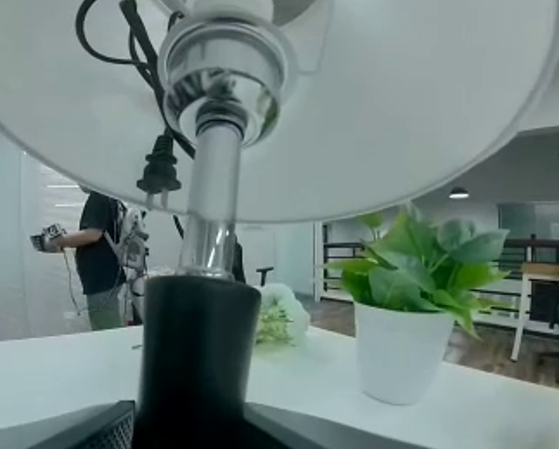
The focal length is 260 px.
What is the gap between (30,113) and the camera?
0.095 m

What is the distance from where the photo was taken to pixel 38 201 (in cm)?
183.8

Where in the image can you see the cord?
(128,32)

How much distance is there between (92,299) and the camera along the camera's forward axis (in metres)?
1.175

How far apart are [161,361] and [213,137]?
0.081 metres

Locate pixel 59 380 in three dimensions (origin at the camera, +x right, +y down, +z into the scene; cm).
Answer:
(-23.6, 17.1, 18.6)

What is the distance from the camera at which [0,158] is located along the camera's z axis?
161.9cm

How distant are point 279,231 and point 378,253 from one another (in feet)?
12.413

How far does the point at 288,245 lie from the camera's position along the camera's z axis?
4.075m

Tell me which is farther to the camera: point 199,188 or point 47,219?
point 47,219

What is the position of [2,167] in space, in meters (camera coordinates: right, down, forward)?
(-2.533, -0.730, 1.623)

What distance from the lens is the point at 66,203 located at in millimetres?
2037

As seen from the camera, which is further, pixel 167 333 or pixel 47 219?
pixel 47 219

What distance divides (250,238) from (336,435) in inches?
138.75

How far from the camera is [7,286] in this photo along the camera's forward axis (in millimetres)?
1478

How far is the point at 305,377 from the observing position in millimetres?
277

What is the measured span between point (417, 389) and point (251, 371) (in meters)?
0.179

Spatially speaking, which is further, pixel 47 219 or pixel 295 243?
pixel 295 243
